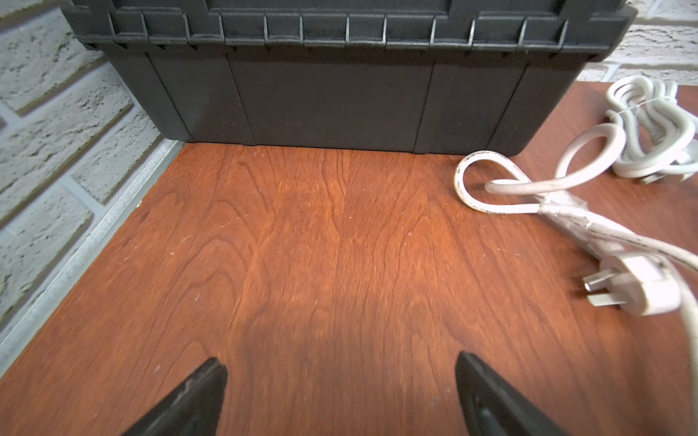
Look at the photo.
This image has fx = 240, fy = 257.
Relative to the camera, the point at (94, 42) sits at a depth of 19.2 centimetres.
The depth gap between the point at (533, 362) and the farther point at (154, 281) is 3.7 centimetres.
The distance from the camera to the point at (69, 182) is 22.1 centimetres.
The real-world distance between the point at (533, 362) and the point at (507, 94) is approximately 18.3 centimetres.
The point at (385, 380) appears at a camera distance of 13.9 centimetres.
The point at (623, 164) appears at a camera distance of 22.6 centimetres.
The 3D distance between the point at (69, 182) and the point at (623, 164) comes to 50.9 centimetres.
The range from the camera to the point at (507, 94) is 19.7 centimetres.
